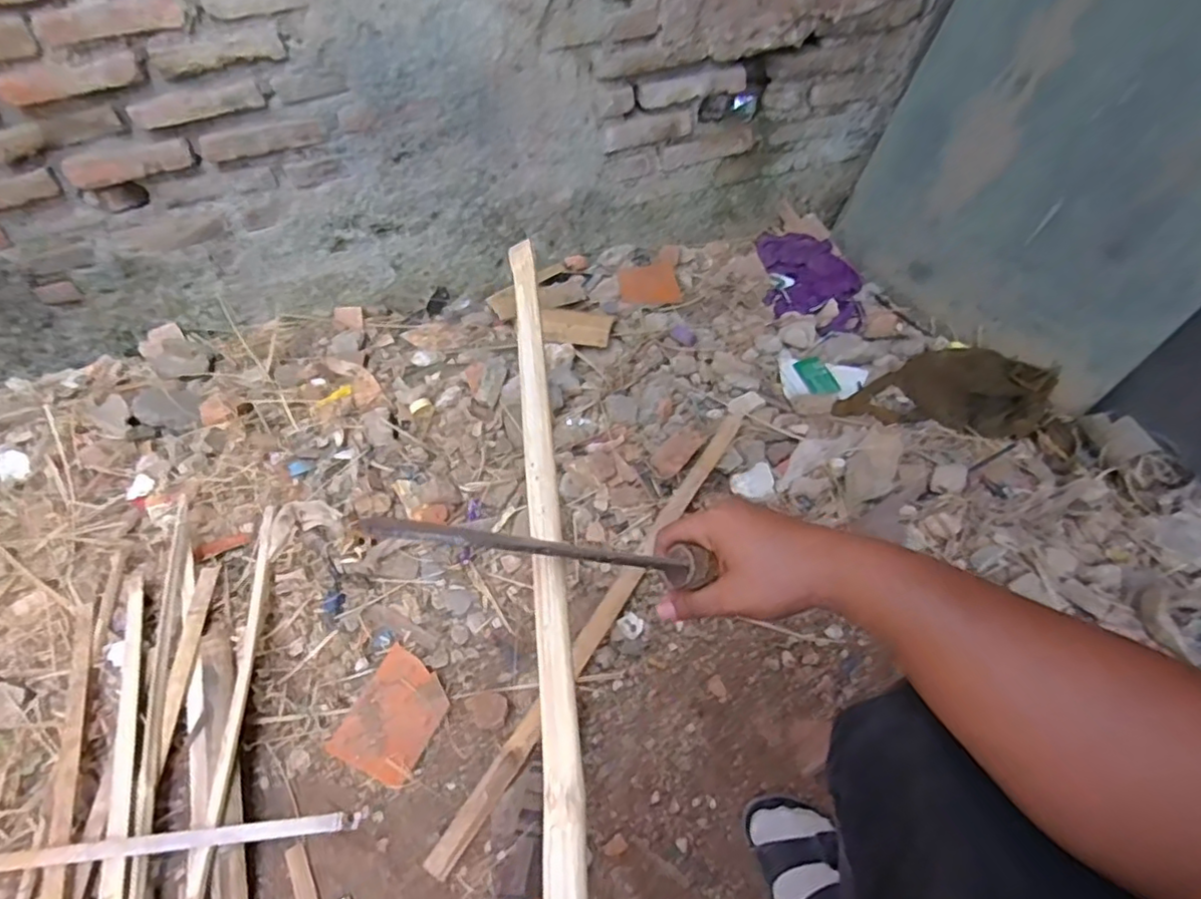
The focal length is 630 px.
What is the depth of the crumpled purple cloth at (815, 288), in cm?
138.4
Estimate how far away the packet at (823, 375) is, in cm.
119.3
